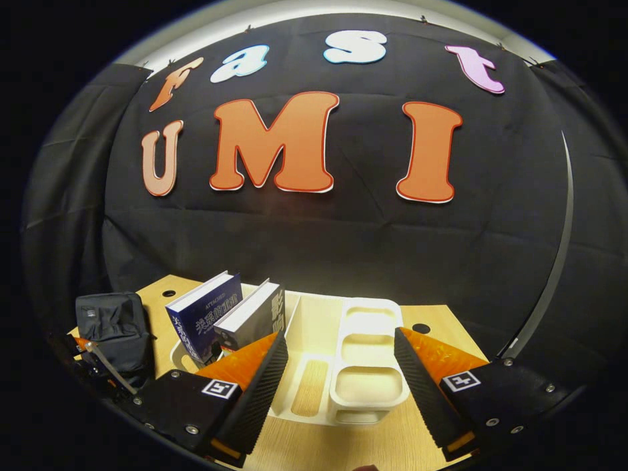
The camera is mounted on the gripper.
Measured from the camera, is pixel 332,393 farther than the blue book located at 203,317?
no
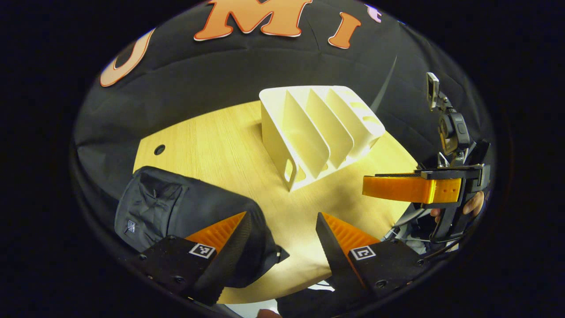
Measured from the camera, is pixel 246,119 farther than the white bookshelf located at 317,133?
yes
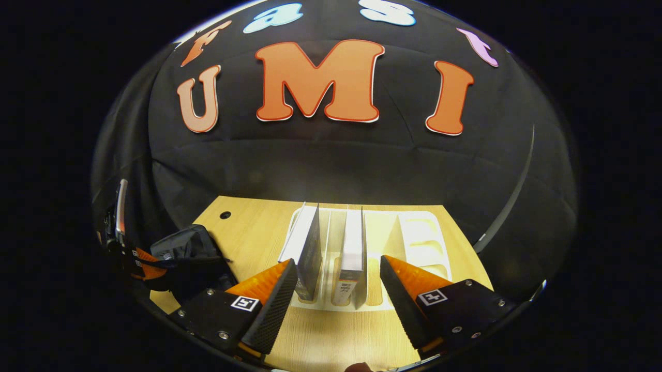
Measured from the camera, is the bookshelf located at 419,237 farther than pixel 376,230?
no
